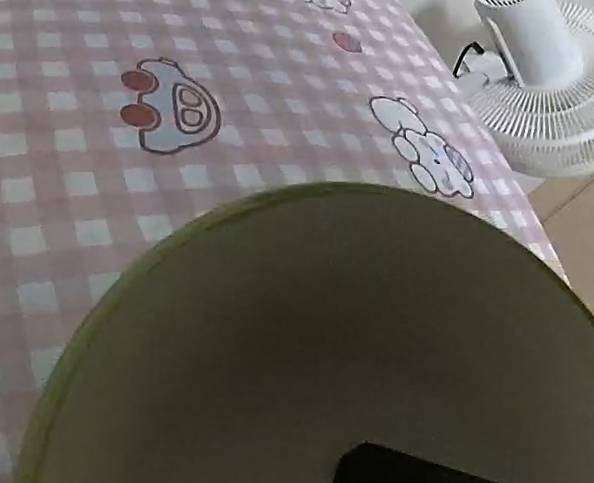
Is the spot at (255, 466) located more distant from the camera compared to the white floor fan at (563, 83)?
No
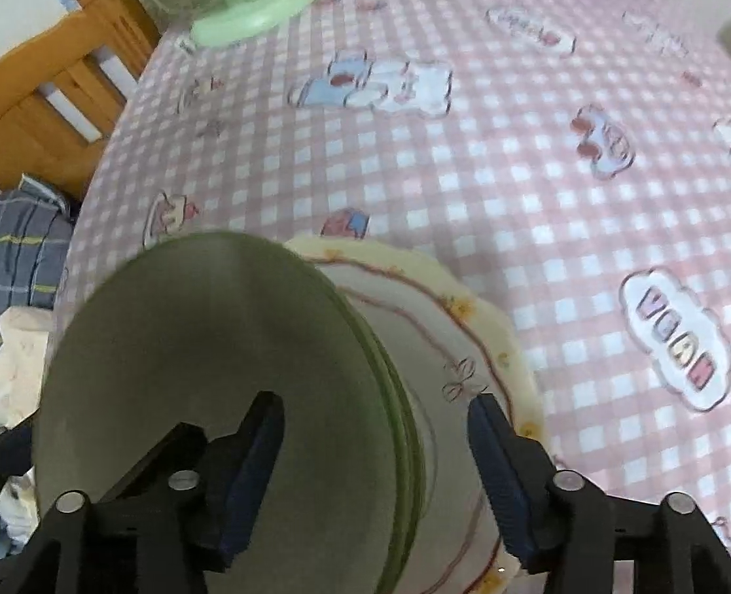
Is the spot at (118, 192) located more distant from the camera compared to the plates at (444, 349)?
Yes
